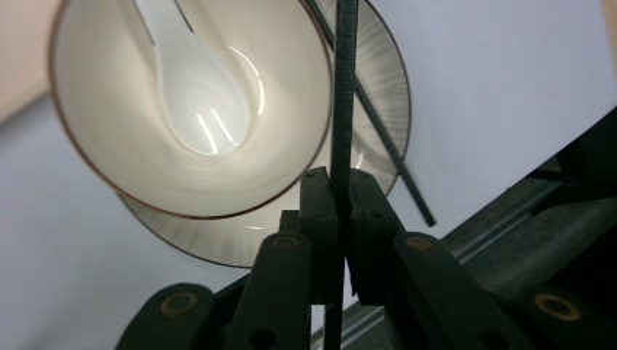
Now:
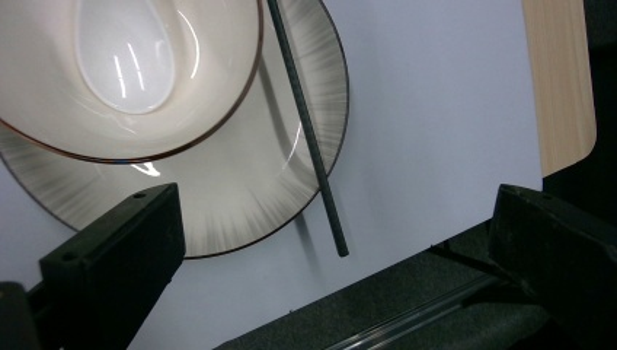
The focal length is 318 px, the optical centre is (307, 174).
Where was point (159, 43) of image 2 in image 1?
[231, 92]
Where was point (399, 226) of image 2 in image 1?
[474, 180]
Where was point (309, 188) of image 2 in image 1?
[388, 175]
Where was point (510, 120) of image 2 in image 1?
[575, 41]
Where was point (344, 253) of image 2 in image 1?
[432, 222]
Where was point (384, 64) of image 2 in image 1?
[431, 29]
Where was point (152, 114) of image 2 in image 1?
[238, 151]
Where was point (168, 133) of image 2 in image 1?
[258, 165]
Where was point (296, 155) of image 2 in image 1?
[368, 146]
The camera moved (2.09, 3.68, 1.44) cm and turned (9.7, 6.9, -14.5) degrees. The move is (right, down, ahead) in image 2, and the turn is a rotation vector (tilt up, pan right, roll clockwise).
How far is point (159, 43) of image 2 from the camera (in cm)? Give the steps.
In image 1: (231, 92)
Lens distortion: small
Corrected for the turn = (231, 92) rotated by (-9.7, -6.9, 14.5) degrees = (209, 124)
Parallax in y = 124 − 43 = 81 px
Pixels from centre = 124 − 174 = -50 px
Depth = (focal length × move down − pixels from centre × move ahead) ÷ parallax = (318 × 3.68 − (-50) × 1.44) ÷ 81 = (1170.24 − (-72)) ÷ 81 = 1242.24 ÷ 81 = 15.3 cm
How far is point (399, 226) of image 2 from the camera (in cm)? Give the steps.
In image 1: (474, 180)
Lens distortion: small
Corrected for the turn = (474, 180) rotated by (-9.7, -6.9, 14.5) degrees = (419, 269)
Parallax in y = 269 − 226 = 43 px
Pixels from centre = 269 − 174 = 95 px
Depth = (focal length × move down − pixels from centre × move ahead) ÷ parallax = (318 × 3.68 − 95 × 1.44) ÷ 43 = (1170.24 − 136.8) ÷ 43 = 1033.44 ÷ 43 = 24.0 cm
